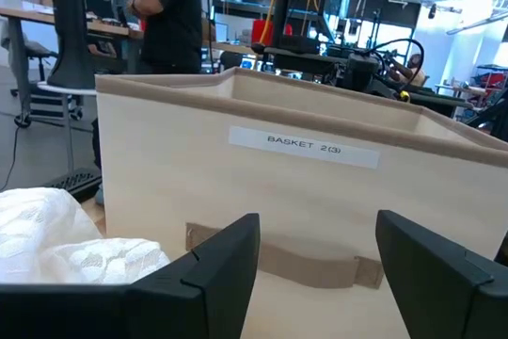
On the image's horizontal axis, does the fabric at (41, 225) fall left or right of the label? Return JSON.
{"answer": "left"}
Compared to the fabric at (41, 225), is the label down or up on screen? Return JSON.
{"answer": "up"}
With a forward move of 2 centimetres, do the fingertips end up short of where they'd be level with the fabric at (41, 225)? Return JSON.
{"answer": true}
